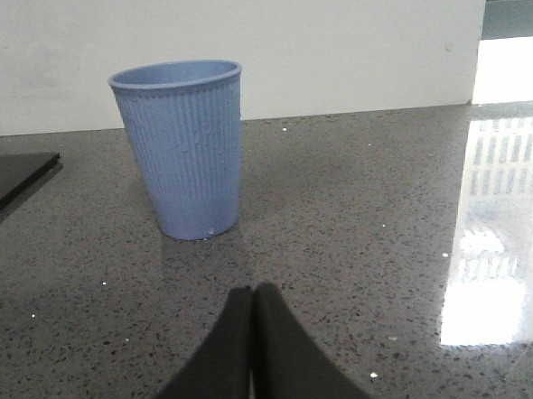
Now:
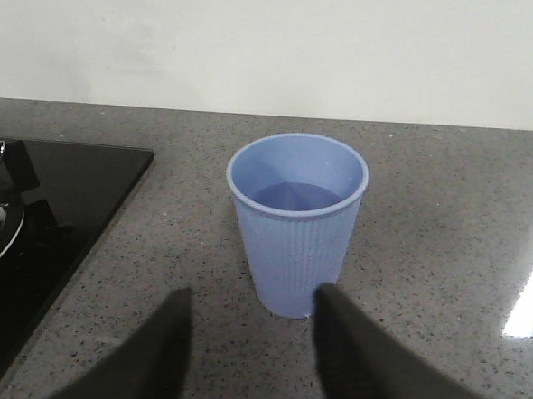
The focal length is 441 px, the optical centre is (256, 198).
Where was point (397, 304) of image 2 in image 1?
[298, 216]
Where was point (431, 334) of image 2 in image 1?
[331, 230]
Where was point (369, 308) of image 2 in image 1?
[272, 222]
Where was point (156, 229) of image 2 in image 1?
[58, 204]
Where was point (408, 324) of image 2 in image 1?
[310, 227]
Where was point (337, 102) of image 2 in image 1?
hidden
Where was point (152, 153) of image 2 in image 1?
[56, 155]
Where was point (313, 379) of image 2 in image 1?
[216, 274]
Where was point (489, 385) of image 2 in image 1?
[387, 253]
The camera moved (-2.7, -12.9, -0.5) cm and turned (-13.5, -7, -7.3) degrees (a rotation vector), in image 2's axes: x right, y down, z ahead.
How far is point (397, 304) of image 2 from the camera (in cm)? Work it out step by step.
Match in image 1: (298, 216)
Lens distortion: small
Without the rotation = (298, 216) rotated by (13.5, 7, 7.3) degrees = (359, 119)
Shift in y = 119 - 304 = -185 px
Pixels from centre = 119 - 198 = -79 px
Depth = (focal length * move down - pixels from centre * move ahead) / shift = (441 * (-12.9) - (-79) * (-0.5)) / (-185) = (-5688.9 - 39.5) / (-185) = -5728.4 / (-185) = 31.0 cm
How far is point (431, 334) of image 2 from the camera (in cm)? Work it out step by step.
Match in image 1: (331, 230)
Lens distortion: small
Without the rotation = (331, 230) rotated by (13.5, 7, 7.3) degrees = (391, 138)
Shift in y = 138 - 334 = -196 px
Pixels from centre = 138 - 198 = -60 px
Depth = (focal length * move down - pixels from centre * move ahead) / shift = (441 * (-12.9) - (-60) * (-0.5)) / (-196) = (-5688.9 - 30) / (-196) = -5718.9 / (-196) = 29.2 cm
